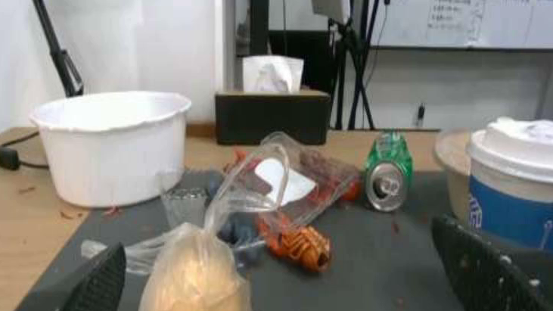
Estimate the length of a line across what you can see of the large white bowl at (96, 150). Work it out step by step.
True size ≈ 18.5 cm
Edge pixels: (46, 156), (184, 142)
Size in pixels = √((184 − 46)² + (156 − 142)²) = 139 px
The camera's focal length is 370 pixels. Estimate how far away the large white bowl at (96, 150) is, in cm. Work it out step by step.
Depth = focal length × true size ÷ size in pixels = 370 × 18.5 ÷ 139 = 49.2 cm
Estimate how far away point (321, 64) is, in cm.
249.5
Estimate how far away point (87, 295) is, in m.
0.10
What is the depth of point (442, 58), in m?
2.67
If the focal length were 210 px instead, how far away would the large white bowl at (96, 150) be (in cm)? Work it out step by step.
Depth = focal length × true size ÷ size in pixels = 210 × 18.5 ÷ 139 = 27.9 cm
